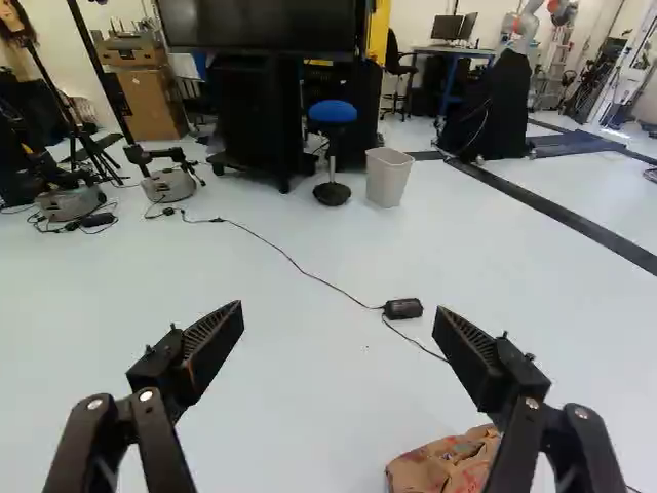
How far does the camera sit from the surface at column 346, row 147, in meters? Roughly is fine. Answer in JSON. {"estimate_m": 2.45}
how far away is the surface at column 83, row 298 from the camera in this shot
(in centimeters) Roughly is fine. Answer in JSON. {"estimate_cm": 124}
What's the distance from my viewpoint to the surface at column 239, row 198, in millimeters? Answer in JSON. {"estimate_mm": 2048}
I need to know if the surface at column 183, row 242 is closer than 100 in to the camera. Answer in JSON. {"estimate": true}
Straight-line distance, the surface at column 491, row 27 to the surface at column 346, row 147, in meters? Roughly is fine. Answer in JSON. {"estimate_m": 4.57}
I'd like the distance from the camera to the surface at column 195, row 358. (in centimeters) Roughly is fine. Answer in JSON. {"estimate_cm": 12}
